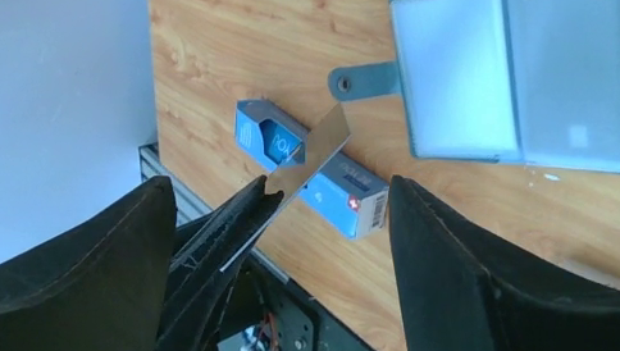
- Depth order question: does the spot at pixel <587, 274> come after the grey credit card near <578, 63> going away from the camera?
- Yes
- which one closer to camera, the spot at pixel <100, 27> or the spot at pixel <432, 112>?
- The spot at pixel <432, 112>
- Of the spot at pixel <525, 281> and the spot at pixel <192, 338>, which is a longer way from the camera?
- The spot at pixel <192, 338>
- How far away does the spot at pixel <324, 286> sit from the point where this was shot, in cm?
- Roughly 50.8cm
- The spot at pixel <194, 10> — depth, in cm?
- Roughly 56.3cm
